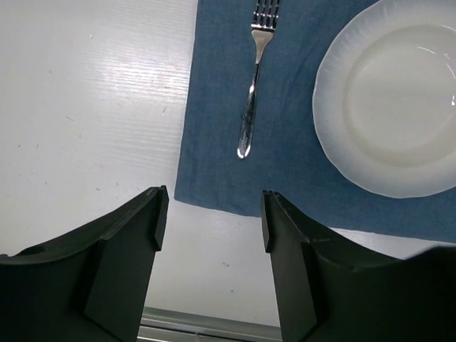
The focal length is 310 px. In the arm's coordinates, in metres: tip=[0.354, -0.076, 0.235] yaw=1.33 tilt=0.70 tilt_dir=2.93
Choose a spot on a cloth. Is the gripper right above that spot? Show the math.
Cloth: pixel (286, 163)
Where the gripper would land: (224, 141)
Gap right in the image ≈ 0.073 m
Gap up in the image ≈ -0.023 m
Image right, in the arm's axes = (cos(yaw), sin(yaw)) = (cos(1.33), sin(1.33)) = (0.238, 0.971)
Image up, in the arm's axes = (-sin(yaw), cos(yaw)) = (-0.971, 0.238)
Move = gap right * image right + gap up * image up = 0.073 * (0.238, 0.971) + (-0.023) * (-0.971, 0.238) = (0.040, 0.065) m
Target = tip + move = (0.354, -0.076) + (0.040, 0.065) = (0.394, -0.011) m
Distance to move = sqrt(0.040^2 + 0.065^2) = 0.076 m
Lined up (within 0.02 m)? 0.076 >= 0.02, so no
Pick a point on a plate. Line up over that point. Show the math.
Plate: pixel (395, 93)
Where the gripper would land: (224, 141)
Gap right in the image ≈ 0.189 m
Gap up in the image ≈ 0.058 m
Image right, in the arm's axes = (cos(yaw), sin(yaw)) = (cos(1.33), sin(1.33)) = (0.238, 0.971)
Image up, in the arm's axes = (-sin(yaw), cos(yaw)) = (-0.971, 0.238)
Move = gap right * image right + gap up * image up = 0.189 * (0.238, 0.971) + 0.058 * (-0.971, 0.238) = (-0.011, 0.197) m
Target = tip + move = (0.354, -0.076) + (-0.011, 0.197) = (0.343, 0.121) m
Distance to move = sqrt((-0.011)^2 + 0.197^2) = 0.197 m
Already lined up (within 0.02 m)? 0.197 >= 0.02, so no
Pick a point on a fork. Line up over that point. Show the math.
Fork: pixel (266, 14)
Where the gripper would land: (224, 141)
Gap right in the image ≈ 0.043 m
Gap up in the image ≈ 0.139 m
Image right, in the arm's axes = (cos(yaw), sin(yaw)) = (cos(1.33), sin(1.33)) = (0.238, 0.971)
Image up, in the arm's axes = (-sin(yaw), cos(yaw)) = (-0.971, 0.238)
Move = gap right * image right + gap up * image up = 0.043 * (0.238, 0.971) + 0.139 * (-0.971, 0.238) = (-0.125, 0.075) m
Target = tip + move = (0.354, -0.076) + (-0.125, 0.075) = (0.229, -0.001) m
Distance to move = sqrt((-0.125)^2 + 0.075^2) = 0.146 m
Already lined up (within 0.02 m)? 0.146 >= 0.02, so no
